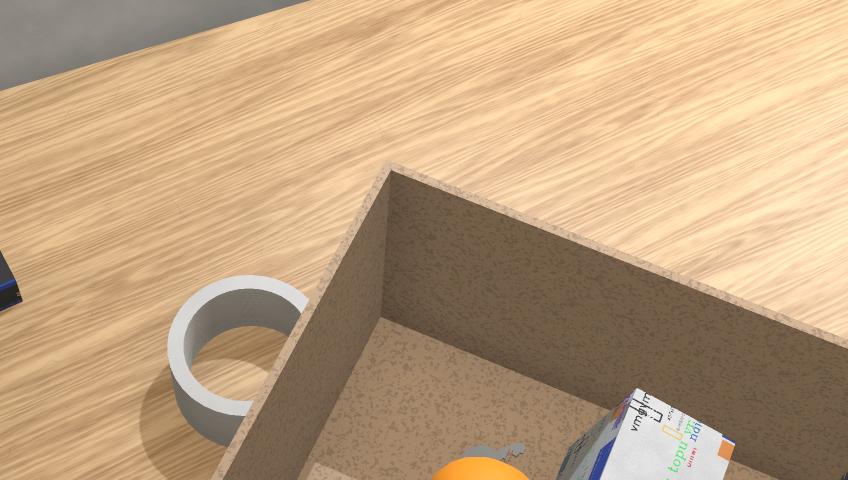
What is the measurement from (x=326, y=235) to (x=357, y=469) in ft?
0.555

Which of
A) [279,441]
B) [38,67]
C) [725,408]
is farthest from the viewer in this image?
[38,67]

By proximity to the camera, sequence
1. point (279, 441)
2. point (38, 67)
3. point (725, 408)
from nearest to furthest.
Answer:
point (279, 441)
point (725, 408)
point (38, 67)

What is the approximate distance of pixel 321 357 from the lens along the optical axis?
2.810ft

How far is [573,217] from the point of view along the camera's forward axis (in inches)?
40.83

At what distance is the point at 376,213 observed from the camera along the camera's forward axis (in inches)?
33.49

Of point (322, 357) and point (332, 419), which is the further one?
point (332, 419)

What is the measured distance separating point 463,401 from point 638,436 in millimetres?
159

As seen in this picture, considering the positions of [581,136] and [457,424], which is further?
[581,136]

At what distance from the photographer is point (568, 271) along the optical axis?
0.851 meters

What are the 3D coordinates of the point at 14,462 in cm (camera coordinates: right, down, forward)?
(-24.5, 13.3, 92.2)

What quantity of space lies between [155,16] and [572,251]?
390 millimetres

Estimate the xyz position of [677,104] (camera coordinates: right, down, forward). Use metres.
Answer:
(0.180, -0.096, 1.093)

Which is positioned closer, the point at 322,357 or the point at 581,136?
the point at 322,357

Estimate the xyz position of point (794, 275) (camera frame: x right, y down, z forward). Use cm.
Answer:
(24.6, 2.4, 102.3)

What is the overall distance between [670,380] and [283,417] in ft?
0.766

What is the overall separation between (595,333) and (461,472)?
118mm

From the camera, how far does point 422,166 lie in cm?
105.2

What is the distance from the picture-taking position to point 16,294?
96.8cm

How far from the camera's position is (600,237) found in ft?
3.379

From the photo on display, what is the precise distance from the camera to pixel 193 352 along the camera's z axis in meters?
0.957

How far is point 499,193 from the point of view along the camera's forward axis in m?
1.044

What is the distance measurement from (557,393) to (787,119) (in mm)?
282
